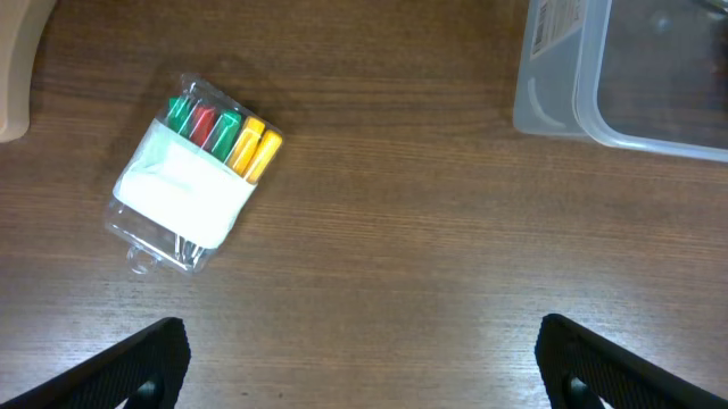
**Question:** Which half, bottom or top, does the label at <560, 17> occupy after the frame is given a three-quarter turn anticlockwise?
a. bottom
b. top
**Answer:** a.

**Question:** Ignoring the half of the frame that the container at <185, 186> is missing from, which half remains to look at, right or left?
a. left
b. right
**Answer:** a.

